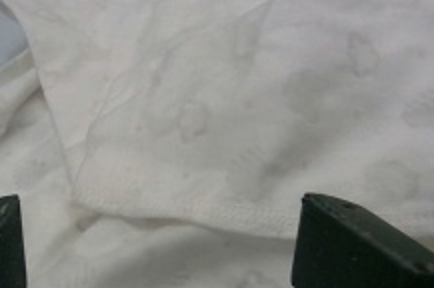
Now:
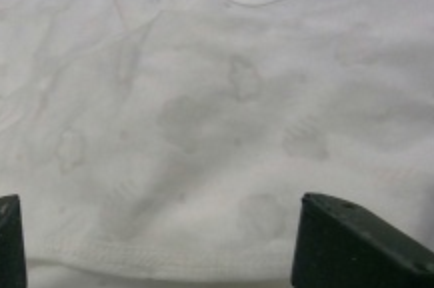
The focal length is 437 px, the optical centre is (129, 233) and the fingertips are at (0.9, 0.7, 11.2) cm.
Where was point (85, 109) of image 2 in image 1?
[204, 83]
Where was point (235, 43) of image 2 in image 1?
[352, 21]
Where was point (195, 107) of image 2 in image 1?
[316, 79]
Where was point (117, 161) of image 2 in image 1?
[242, 128]
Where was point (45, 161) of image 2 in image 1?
[166, 130]
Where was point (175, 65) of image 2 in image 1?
[296, 40]
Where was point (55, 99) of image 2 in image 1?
[168, 76]
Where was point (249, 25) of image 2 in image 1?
[365, 4]
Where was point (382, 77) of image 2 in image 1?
out of view
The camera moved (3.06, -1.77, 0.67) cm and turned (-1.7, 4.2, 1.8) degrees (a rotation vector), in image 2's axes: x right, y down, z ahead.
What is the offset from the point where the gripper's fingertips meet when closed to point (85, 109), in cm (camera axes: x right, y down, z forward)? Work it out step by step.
In image 1: (204, 83)
Lens distortion: small
Without the rotation = (204, 83) rotated by (1.7, -4.2, -1.8) degrees = (167, 68)
Parallax in x = 167 − 85 = 82 px
Pixels from centre = 167 − 129 = 38 px
Depth = (focal length × move right − pixels from centre × move ahead) ÷ parallax = (437 × 3.06 − 38 × 0.67) ÷ 82 = (1337.22 − 25.46) ÷ 82 = 1311.76 ÷ 82 = 16.0 cm
Right of the camera = (x − centre x) × depth ÷ focal length = (85 − 129) × 16.0 ÷ 437 = -1.6 cm
Down from the camera = (y − centre y) × depth ÷ focal length = (109 − 233) × 16.0 ÷ 437 = -4.5 cm
Offset = (right, down, depth) − fingertips = (-1.6, -4.5, 16.0) − (0.9, 0.7, 11.2) = (-2.5, -5.2, 4.8) cm
Would the fingertips close on that exact spot? no
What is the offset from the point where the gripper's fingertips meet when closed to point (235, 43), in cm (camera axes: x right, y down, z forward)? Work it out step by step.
In image 1: (352, 21)
Lens distortion: small
Without the rotation = (352, 21) rotated by (1.7, -4.2, -1.8) degrees = (309, 6)
Parallax in x = 309 − 235 = 74 px
Pixels from centre = 309 − 129 = 180 px
Depth = (focal length × move right − pixels from centre × move ahead) ÷ parallax = (437 × 3.06 − 180 × 0.67) ÷ 74 = (1337.22 − 120.6) ÷ 74 = 1216.62 ÷ 74 = 16.4 cm
Right of the camera = (x − centre x) × depth ÷ focal length = (235 − 129) × 16.4 ÷ 437 = 4.0 cm
Down from the camera = (y − centre y) × depth ÷ focal length = (43 − 233) × 16.4 ÷ 437 = -7.1 cm
Offset = (right, down, depth) − fingertips = (4.0, -7.1, 16.4) − (0.9, 0.7, 11.2) = (3.1, -7.8, 5.2) cm
Would the fingertips close on that exact spot? no
